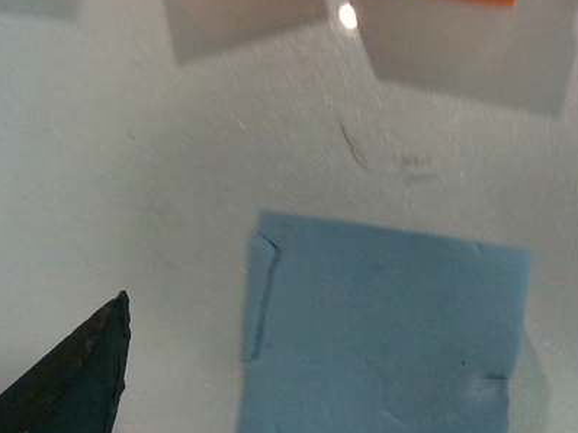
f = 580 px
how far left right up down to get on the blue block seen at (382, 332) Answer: right by 0.009m / down by 0.015m
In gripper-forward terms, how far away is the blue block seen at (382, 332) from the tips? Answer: roughly 0.009m
